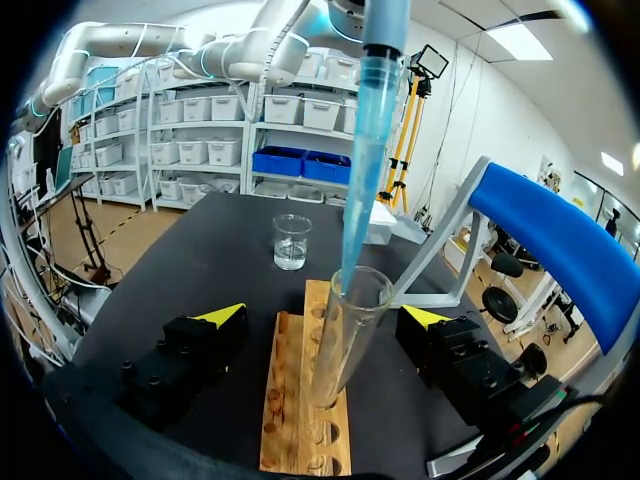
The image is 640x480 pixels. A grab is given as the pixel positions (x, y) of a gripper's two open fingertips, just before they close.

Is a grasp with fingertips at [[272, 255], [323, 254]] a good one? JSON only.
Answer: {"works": false, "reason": "slips"}

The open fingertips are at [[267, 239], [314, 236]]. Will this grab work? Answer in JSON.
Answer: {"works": true}

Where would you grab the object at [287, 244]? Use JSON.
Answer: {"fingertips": [[266, 235], [315, 240]]}

